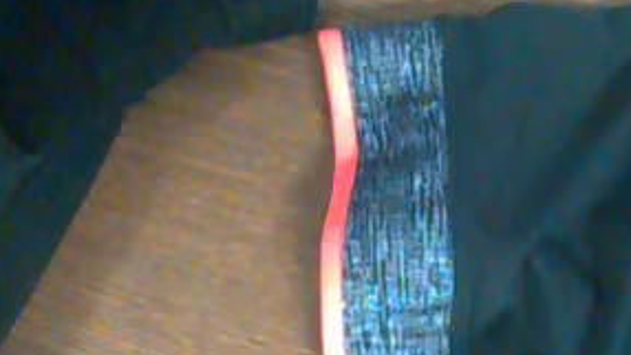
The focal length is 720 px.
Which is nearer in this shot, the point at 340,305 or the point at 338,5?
the point at 340,305

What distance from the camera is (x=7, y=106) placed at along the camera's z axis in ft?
0.765

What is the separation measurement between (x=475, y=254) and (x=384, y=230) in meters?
0.035

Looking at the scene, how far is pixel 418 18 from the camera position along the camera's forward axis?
0.975ft

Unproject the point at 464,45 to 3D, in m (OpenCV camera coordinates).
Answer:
(0.060, -0.053, 0.287)

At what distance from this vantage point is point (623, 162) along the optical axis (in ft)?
0.876

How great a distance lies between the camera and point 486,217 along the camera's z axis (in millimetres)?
266

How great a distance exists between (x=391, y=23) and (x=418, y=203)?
0.250ft

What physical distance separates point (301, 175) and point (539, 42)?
0.359ft

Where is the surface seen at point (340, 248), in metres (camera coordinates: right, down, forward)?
(0.010, 0.026, 0.266)

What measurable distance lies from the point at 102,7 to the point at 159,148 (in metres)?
0.057

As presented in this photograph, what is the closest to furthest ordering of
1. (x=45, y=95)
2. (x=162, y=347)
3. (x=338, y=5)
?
(x=45, y=95) < (x=162, y=347) < (x=338, y=5)

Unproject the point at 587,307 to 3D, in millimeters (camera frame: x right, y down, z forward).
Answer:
(101, 48, 252)

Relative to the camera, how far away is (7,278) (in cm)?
26.8

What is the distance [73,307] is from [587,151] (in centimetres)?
20.3

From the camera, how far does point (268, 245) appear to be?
0.277 metres

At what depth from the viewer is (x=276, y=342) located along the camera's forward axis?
266 mm

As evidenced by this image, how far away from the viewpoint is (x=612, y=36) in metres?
0.283

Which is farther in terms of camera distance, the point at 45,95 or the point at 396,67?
the point at 396,67

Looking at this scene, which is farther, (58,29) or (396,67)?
(396,67)

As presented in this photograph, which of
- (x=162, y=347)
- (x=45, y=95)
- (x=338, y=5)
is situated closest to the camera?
(x=45, y=95)

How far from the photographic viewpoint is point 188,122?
0.970 ft

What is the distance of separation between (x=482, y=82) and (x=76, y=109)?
146mm
